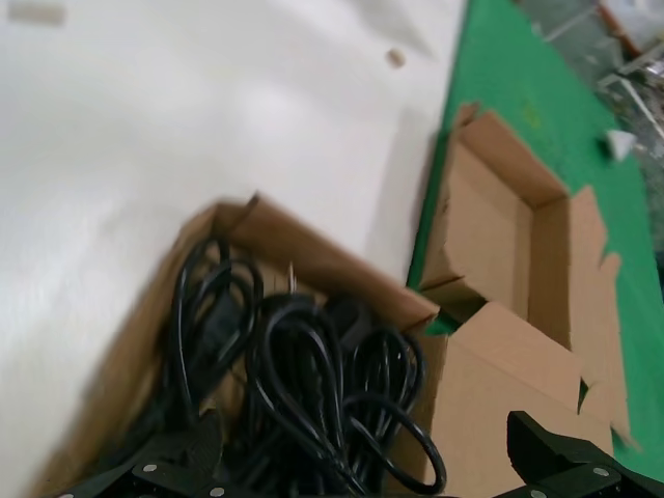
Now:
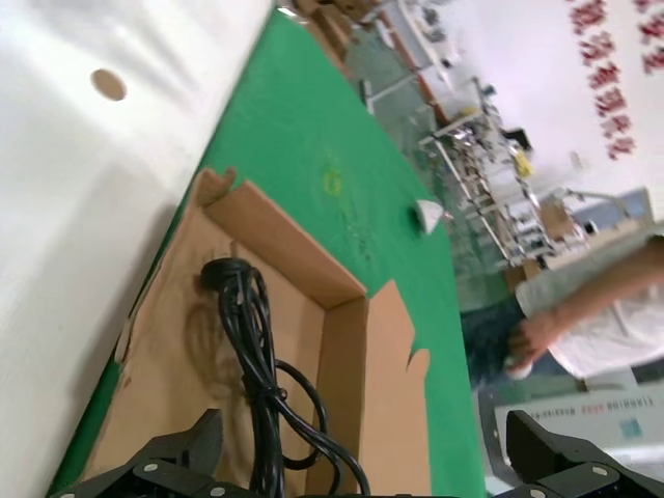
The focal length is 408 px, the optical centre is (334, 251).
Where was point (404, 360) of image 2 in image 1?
[597, 259]
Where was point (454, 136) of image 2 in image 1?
[648, 69]
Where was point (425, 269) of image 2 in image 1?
[615, 193]
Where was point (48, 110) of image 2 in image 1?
[374, 78]
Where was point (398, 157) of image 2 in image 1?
[586, 93]
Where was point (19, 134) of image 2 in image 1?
[367, 93]
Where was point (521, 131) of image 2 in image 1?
out of view
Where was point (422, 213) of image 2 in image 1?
[613, 143]
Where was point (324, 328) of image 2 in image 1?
[532, 222]
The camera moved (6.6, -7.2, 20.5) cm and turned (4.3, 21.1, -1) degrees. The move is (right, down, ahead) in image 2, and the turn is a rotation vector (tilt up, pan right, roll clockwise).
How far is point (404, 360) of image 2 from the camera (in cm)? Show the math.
In image 1: (597, 259)
Lens distortion: small
With the camera's turn undone = (597, 259) rotated by (-4.3, -21.1, 1) degrees = (419, 289)
Shift in y = 289 − 360 = -71 px
Pixels from centre = 289 − 251 = 38 px
Depth = (focal length × move down − pixels from centre × move ahead) ÷ shift = (408 × (-7.2) − 38 × 20.5) ÷ (-71) = (-2937.6 − 779) ÷ (-71) = -3716.6 ÷ (-71) = 52.3 cm
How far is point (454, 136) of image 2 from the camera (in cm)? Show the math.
In image 1: (648, 69)
Lens distortion: small
With the camera's turn undone = (648, 69) rotated by (-4.3, -21.1, 1) degrees = (452, 136)
Shift in x = 452 − 454 = -2 px, too small to triangulate
Depth ≈ 485.9 cm
